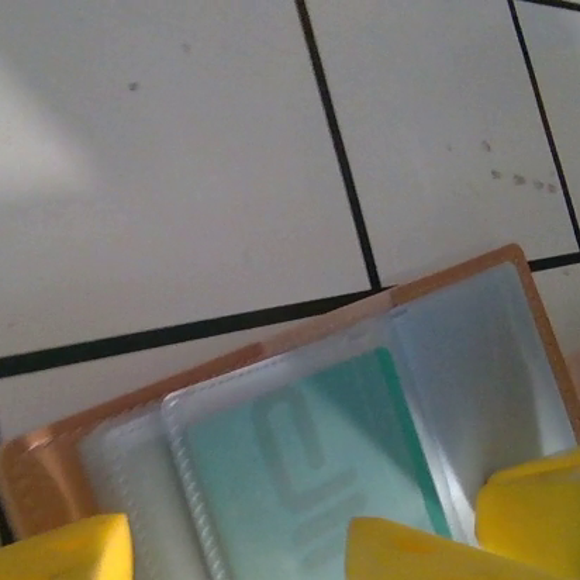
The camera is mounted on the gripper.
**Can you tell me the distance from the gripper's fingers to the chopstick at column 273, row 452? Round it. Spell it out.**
no chopstick in view

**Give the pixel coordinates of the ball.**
not in this picture

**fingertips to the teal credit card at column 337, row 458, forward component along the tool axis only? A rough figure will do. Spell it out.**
twenty-eight millimetres

